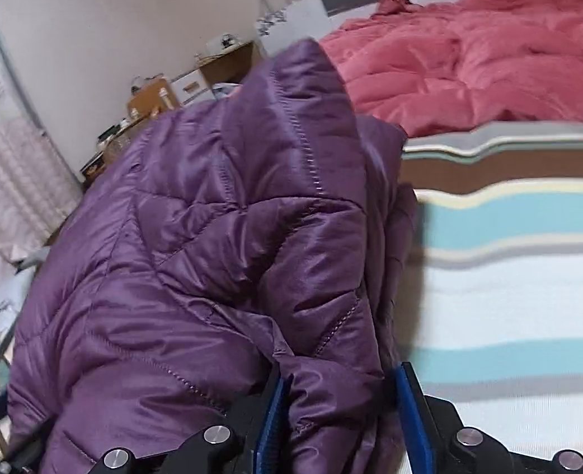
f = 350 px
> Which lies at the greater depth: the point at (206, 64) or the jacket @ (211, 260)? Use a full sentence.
From the camera's viewpoint, the farther of the point at (206, 64) and the jacket @ (211, 260) is the point at (206, 64).
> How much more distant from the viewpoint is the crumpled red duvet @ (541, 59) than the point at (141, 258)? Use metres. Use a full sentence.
The offset in depth of the crumpled red duvet @ (541, 59) relative to the point at (141, 258) is 0.214 m.
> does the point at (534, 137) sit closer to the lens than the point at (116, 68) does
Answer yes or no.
yes
